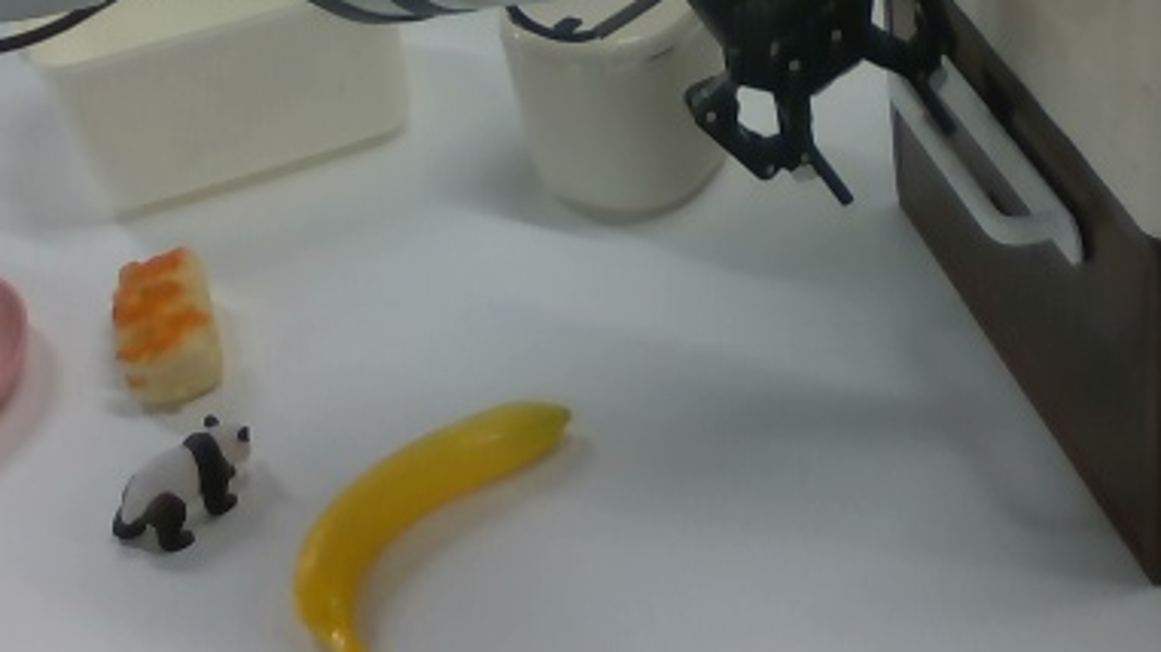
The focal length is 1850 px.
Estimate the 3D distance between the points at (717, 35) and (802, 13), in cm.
4.6
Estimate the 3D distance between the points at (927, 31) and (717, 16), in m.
0.117
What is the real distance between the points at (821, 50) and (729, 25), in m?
0.061
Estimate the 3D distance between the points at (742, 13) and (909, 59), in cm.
10.8
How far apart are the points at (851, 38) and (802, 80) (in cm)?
3.2
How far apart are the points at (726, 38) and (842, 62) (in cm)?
6.9
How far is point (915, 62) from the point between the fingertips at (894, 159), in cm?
6.5
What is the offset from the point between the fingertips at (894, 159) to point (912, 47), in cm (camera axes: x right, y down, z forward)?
0.6, -5.9, -2.9
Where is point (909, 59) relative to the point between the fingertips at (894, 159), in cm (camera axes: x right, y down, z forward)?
0.2, -5.2, -4.2
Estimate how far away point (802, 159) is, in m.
0.946
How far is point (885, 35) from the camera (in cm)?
94.1
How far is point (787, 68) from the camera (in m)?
0.911
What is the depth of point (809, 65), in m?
0.922
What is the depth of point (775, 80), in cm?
92.2
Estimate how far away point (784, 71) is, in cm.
91.1
